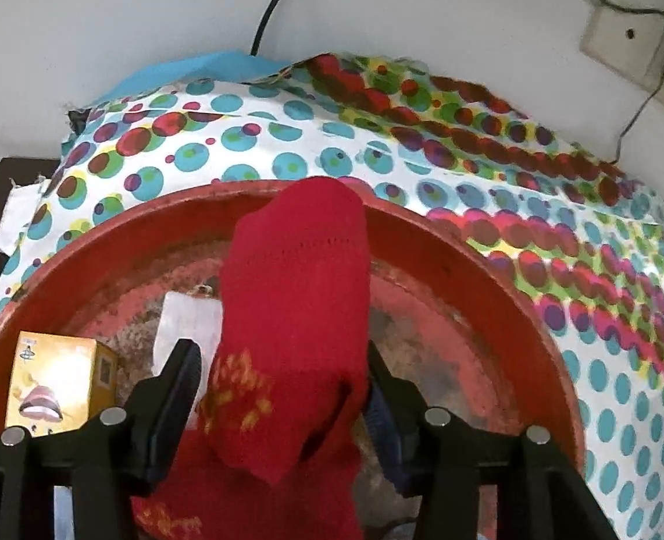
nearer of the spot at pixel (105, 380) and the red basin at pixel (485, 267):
The spot at pixel (105, 380).
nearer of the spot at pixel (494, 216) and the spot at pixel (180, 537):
The spot at pixel (180, 537).
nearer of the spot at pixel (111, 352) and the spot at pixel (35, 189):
The spot at pixel (111, 352).
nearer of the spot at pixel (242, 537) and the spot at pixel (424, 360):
The spot at pixel (242, 537).
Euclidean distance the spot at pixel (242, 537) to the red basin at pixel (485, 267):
16.5 cm.
